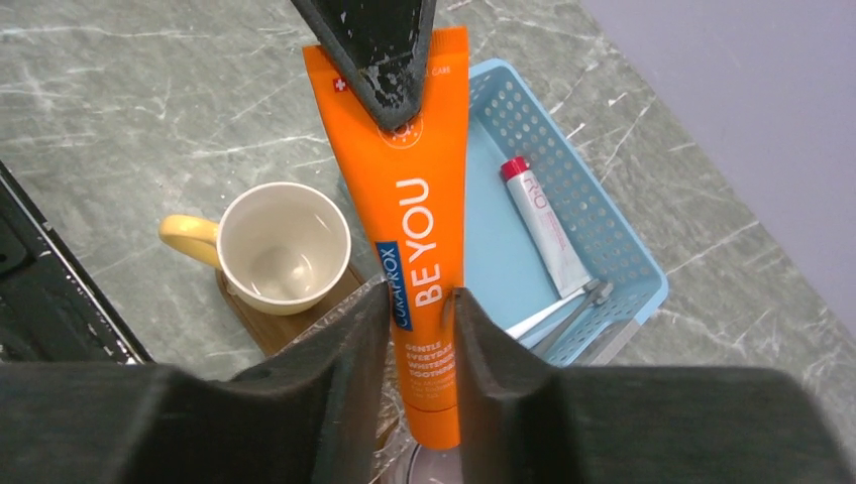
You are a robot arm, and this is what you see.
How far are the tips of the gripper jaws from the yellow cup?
23.7 cm
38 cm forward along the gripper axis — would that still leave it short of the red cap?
no
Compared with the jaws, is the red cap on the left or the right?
right
